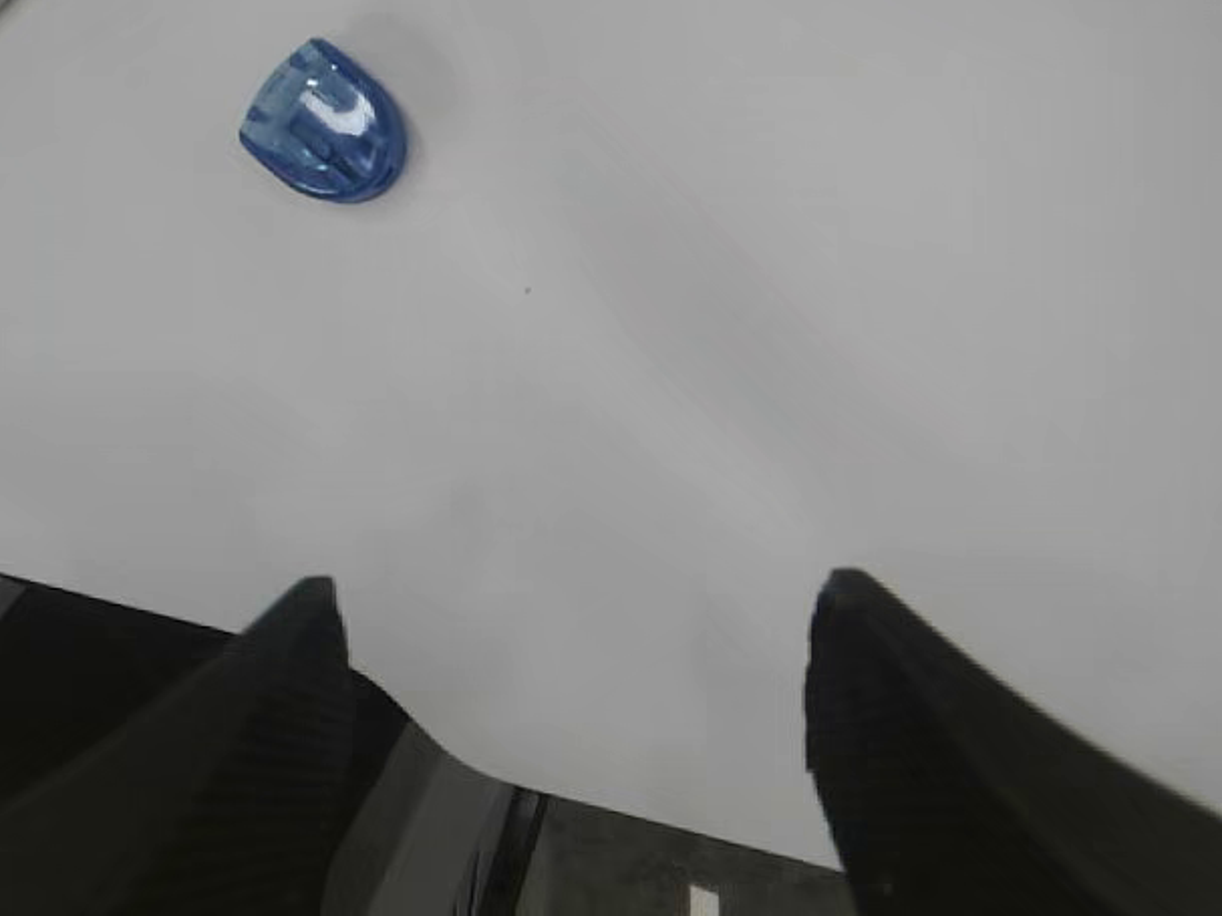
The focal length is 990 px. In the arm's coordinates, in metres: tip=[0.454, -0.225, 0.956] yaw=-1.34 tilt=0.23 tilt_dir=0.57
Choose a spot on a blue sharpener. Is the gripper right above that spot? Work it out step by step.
Blue sharpener: pixel (327, 119)
Spot straight below the gripper: (605, 361)
Gap right in the image ≈ -0.074 m
Gap up in the image ≈ 0.066 m
Image right, in the arm's axes = (cos(yaw), sin(yaw)) = (cos(-1.34), sin(-1.34)) = (0.229, -0.973)
Image up, in the arm's axes = (-sin(yaw), cos(yaw)) = (0.973, 0.229)
Move = gap right * image right + gap up * image up = -0.074 * (0.229, -0.973) + 0.066 * (0.973, 0.229) = (0.047, 0.087) m
New position = tip + move = (0.454, -0.225) + (0.047, 0.087) = (0.501, -0.138) m
Distance to move = sqrt(0.047^2 + 0.087^2) = 0.099 m
Lined up (within 0.02 m)? 0.099 >= 0.02, so no
